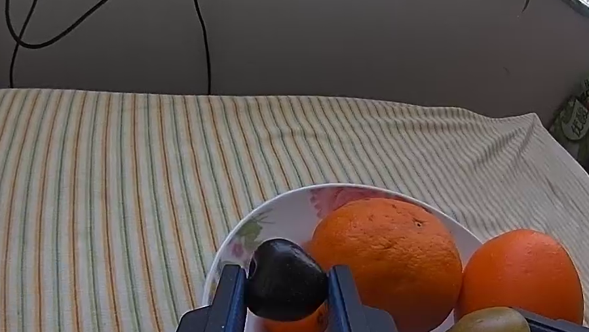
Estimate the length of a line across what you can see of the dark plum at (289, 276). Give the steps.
Real span ≈ 2.3 cm
Opposite edges: (280, 321), (296, 243)
Span in pixels = sqrt((296 - 280)^2 + (321 - 243)^2) = 80 px
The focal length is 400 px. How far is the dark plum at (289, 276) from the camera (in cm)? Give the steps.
Distance from the camera = focal length * real span / span in pixels = 400 * 2.3 / 80 = 11.5 cm
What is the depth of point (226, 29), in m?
0.421
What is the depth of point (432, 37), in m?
0.512
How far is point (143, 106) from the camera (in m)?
0.274
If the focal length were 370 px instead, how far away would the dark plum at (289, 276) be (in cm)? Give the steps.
Distance from the camera = focal length * real span / span in pixels = 370 * 2.3 / 80 = 10.6 cm
